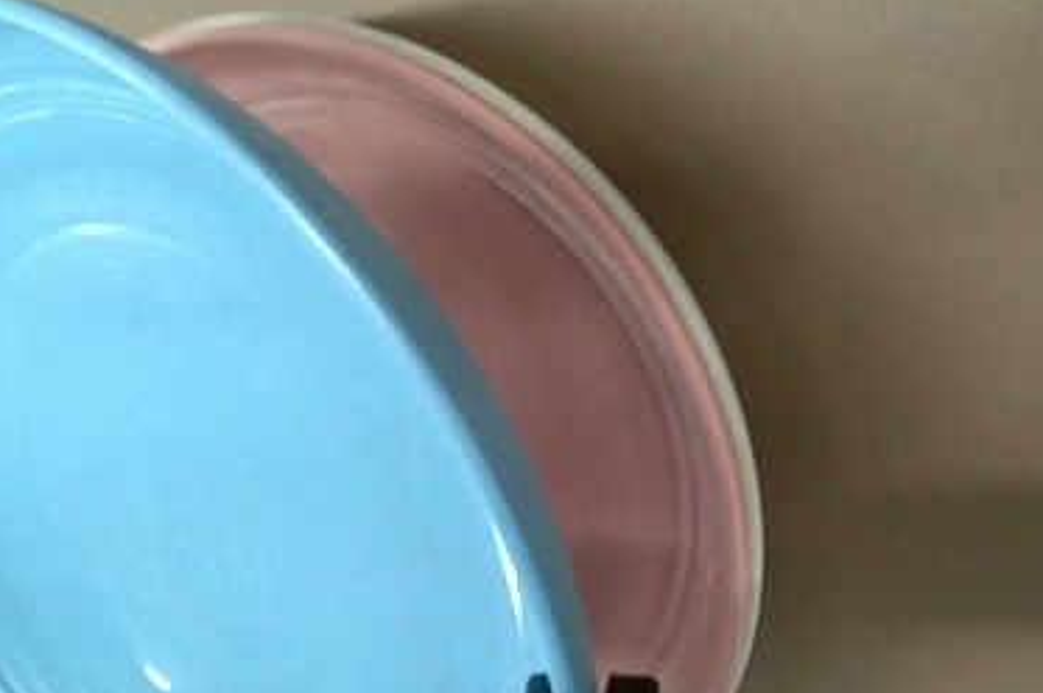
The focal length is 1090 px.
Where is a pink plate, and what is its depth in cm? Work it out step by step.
Pixel: (622, 412)
Edges: (315, 19), (754, 640)
Size in pixels = sqrt((754 - 315)**2 + (640 - 19)**2) = 761 px
Physical size ~ 14.7 cm
Distance = focal length * physical size / size in pixels = 1090 * 14.7 / 761 = 21.1 cm
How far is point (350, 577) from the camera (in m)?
0.18
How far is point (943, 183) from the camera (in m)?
0.20
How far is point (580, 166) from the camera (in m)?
0.20
